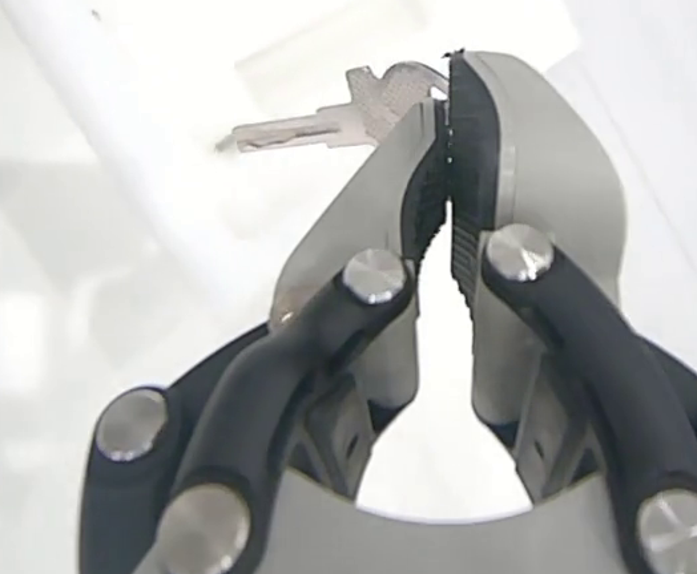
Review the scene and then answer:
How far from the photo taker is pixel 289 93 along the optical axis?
9.84 inches

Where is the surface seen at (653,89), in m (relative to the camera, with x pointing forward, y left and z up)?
(1.204, -0.614, 0.384)

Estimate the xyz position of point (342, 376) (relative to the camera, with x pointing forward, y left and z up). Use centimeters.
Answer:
(8.5, 0.1, -1.0)

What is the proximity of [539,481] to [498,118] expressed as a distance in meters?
0.05

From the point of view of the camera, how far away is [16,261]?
9.71 inches

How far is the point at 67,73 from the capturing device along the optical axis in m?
0.22

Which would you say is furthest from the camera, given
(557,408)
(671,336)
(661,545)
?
(671,336)

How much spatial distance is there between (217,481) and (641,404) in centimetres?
4.4

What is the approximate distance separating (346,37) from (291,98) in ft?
0.12

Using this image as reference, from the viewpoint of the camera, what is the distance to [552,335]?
8.0cm

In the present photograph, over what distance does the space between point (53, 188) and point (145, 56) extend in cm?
5.9

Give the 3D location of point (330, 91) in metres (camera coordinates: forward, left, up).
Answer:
(0.257, 0.011, 0.077)

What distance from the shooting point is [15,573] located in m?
0.26

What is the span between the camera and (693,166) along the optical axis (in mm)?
1257

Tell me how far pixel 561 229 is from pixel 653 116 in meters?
1.29

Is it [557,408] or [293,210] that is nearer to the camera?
[557,408]

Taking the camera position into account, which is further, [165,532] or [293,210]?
[293,210]

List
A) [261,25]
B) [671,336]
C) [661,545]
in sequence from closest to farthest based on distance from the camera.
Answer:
1. [661,545]
2. [261,25]
3. [671,336]

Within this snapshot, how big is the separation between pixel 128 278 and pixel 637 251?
1121 millimetres

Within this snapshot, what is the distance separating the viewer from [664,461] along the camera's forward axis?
6.7cm

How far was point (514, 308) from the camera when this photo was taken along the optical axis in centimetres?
8.4

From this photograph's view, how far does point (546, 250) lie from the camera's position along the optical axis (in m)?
0.09

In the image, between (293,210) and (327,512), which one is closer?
(327,512)
